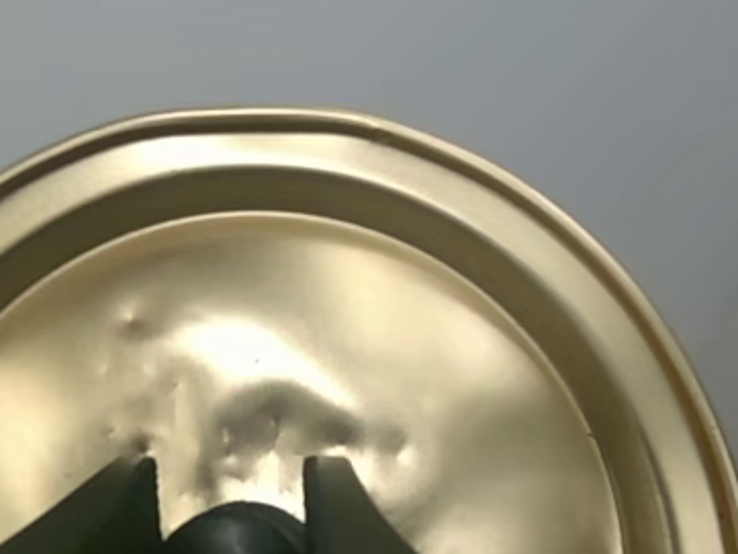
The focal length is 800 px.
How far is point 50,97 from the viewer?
325mm

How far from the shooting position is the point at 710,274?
0.422m

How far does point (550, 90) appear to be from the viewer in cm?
37.3

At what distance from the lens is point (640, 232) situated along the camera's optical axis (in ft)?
1.325

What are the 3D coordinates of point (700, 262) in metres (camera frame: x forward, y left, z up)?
(0.418, -0.169, 0.007)

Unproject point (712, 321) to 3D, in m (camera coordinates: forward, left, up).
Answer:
(0.433, -0.182, -0.024)

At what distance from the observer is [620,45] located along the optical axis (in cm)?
37.9

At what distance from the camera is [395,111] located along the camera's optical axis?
1.190 feet

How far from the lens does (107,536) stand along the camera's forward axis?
0.327 ft

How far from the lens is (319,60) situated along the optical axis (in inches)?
13.51

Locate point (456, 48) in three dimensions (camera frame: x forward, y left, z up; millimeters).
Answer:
(357, -38, 101)

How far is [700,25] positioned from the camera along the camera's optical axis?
38.8cm
